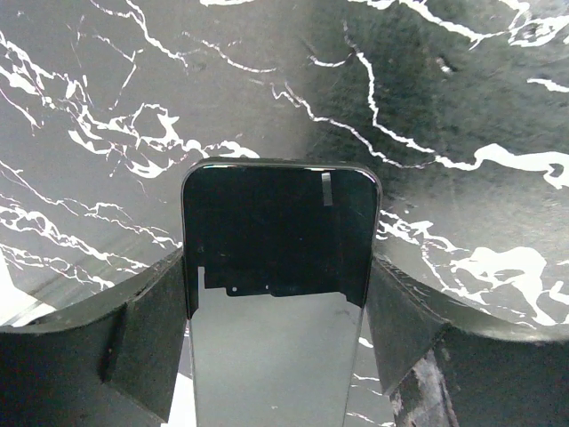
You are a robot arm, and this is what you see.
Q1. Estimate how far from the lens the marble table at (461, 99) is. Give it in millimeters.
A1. 146 mm.

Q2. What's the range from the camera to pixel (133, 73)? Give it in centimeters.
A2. 19.9 cm.

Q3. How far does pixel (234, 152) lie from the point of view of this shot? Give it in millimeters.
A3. 199 mm.

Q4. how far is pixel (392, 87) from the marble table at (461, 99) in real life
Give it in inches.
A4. 1.2 in.

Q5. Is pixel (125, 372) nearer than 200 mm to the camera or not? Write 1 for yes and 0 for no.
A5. 1

